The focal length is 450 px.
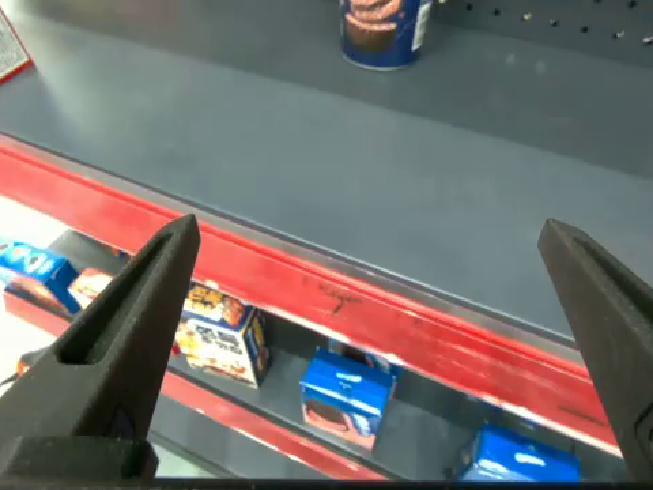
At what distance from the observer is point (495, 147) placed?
32.6cm

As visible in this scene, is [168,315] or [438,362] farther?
[438,362]

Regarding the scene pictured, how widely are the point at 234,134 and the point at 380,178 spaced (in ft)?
0.359

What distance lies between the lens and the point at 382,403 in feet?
1.637

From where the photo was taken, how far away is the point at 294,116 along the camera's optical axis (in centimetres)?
33.5

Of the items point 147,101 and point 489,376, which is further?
point 147,101

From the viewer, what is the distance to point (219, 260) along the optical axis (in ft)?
0.981

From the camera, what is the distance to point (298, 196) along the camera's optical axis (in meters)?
0.287

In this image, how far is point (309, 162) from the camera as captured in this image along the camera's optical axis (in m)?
0.307

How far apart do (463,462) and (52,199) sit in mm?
469

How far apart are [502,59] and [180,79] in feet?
0.924

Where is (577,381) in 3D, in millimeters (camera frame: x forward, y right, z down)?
(242, 140, 77)

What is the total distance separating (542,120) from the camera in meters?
0.346

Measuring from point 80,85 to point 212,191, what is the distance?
166 millimetres

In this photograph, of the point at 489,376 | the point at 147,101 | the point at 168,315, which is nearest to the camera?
the point at 168,315

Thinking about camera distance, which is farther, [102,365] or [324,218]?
[324,218]

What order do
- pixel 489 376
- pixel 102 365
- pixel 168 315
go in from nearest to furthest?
pixel 102 365
pixel 168 315
pixel 489 376

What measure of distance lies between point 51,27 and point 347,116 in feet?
0.967

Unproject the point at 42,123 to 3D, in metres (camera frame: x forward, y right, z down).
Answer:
(0.326, -0.208, -0.089)

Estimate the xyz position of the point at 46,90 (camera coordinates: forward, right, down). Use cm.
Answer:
(34.9, -22.0, -12.2)

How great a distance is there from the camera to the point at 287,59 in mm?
379

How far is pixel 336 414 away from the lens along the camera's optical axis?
1.747ft

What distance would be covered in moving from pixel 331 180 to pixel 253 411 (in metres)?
0.414
